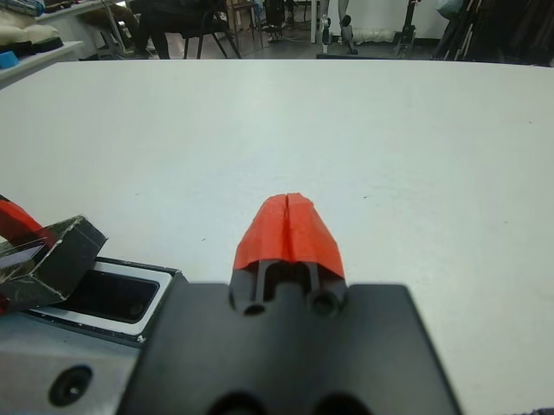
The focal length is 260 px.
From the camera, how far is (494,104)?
0.350m

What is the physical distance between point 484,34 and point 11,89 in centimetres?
277.1

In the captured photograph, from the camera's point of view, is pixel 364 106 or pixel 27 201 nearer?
pixel 27 201

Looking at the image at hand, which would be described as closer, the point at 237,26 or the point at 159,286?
the point at 159,286

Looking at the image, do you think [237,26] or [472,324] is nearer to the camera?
[472,324]

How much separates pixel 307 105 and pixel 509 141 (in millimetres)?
254

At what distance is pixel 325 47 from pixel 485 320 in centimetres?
326.5

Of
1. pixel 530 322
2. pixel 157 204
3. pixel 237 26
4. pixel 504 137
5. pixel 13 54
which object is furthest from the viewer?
pixel 237 26

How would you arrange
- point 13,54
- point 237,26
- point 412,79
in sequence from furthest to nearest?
point 237,26 → point 13,54 → point 412,79

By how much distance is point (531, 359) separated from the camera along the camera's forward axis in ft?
0.461

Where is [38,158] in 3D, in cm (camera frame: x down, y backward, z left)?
(-8.6, -33.6, 32.7)

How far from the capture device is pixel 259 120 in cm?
36.1

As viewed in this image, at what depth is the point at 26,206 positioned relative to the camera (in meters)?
0.267

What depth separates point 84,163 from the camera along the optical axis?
31.7 cm

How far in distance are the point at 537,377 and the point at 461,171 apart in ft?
0.610

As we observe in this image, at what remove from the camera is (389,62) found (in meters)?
0.487

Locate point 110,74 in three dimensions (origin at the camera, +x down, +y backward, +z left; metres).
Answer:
(-0.331, -0.567, 0.388)

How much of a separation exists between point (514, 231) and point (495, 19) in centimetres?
254.7

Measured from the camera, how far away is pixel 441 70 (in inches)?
17.47

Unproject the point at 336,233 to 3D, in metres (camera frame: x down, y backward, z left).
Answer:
(0.008, -0.214, -0.042)

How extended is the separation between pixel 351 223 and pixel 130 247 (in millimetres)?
189

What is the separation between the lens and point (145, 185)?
10.92 inches

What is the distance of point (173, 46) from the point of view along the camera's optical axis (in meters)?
2.827
